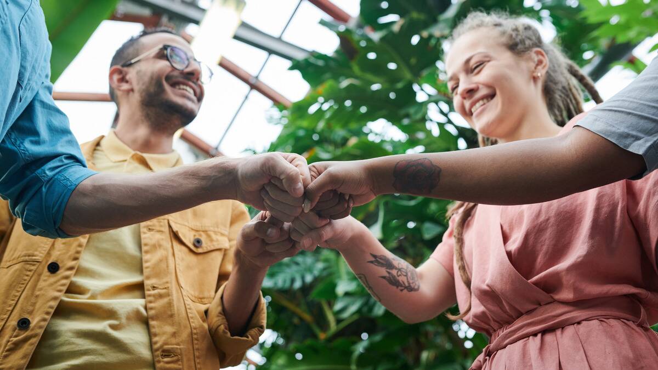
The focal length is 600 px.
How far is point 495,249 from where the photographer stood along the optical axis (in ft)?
4.34

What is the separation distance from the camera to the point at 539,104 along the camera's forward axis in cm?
165

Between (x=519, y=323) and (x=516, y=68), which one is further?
(x=516, y=68)

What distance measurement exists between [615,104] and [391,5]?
7.89 ft

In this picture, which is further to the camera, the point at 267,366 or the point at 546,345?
the point at 267,366

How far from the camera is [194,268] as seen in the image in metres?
1.61

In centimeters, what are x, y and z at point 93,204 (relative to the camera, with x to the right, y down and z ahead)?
(-49, 4, 125)

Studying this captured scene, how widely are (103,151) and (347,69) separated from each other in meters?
1.76

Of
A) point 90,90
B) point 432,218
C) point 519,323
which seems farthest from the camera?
point 90,90

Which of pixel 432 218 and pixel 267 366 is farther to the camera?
pixel 267 366

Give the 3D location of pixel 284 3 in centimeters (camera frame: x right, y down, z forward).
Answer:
(-47, -193, 632)

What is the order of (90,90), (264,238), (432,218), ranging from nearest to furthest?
1. (264,238)
2. (432,218)
3. (90,90)

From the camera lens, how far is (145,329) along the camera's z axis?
141cm

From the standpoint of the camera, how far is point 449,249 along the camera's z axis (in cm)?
164

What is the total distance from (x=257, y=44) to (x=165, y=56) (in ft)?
14.5

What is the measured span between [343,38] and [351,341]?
1694 mm

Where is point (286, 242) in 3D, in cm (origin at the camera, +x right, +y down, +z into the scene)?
(-11, 14, 150)

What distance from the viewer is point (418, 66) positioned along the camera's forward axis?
317cm

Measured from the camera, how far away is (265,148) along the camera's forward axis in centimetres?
450

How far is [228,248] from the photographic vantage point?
173 centimetres

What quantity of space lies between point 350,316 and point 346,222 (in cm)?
186

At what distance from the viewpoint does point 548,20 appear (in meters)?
3.37

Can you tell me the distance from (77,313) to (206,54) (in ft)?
10.0
